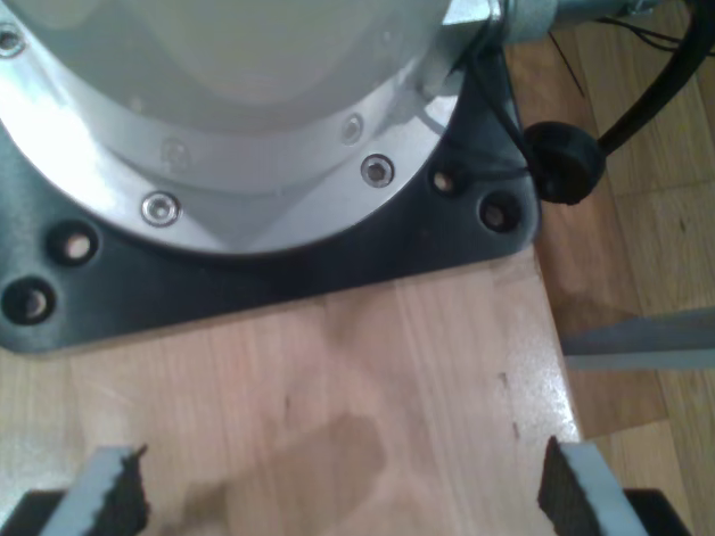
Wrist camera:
Prompt: What depth would a depth sensor at the camera report for the surface at <310, 84> in m? Roughly is fine. Answer in JSON.
Response: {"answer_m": 0.09}

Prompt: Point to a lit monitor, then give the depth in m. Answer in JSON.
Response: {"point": null, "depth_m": null}

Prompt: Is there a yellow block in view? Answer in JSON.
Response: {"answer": false}

Prompt: How far back from the lens is the surface at <277, 282> in m? Roughly is fine. Answer in JSON.
Response: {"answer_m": 0.16}

Prompt: I'd like the distance from the camera to the wooden bench at <338, 371>. [m] Roughly is fine. Answer in JSON.
Response: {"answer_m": 0.19}

